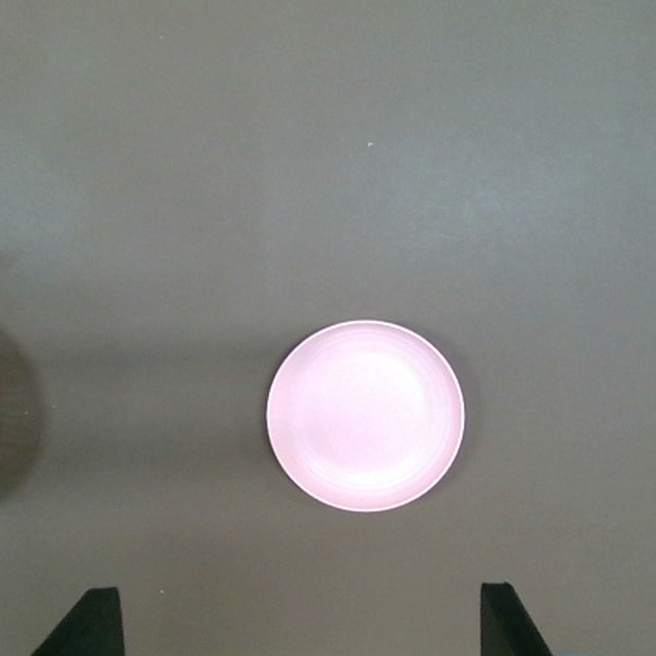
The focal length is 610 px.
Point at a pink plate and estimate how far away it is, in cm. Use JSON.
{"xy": [364, 397], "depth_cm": 61.4}
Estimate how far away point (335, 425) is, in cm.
62.0
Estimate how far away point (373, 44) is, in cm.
56.3
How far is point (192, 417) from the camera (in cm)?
64.0
